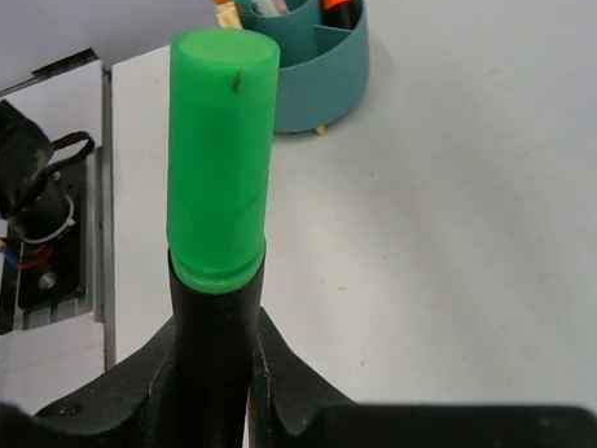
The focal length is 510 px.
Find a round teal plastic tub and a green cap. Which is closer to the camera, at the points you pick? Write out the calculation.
Round teal plastic tub: at (324, 58), depth ≈ 44.7 cm
Green cap: at (223, 67), depth ≈ 6.4 cm
Compare the depths: 6.4 < 44.7
Closer to the camera: green cap
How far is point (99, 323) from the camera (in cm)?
47.0
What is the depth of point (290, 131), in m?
0.520
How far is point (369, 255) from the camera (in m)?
0.432
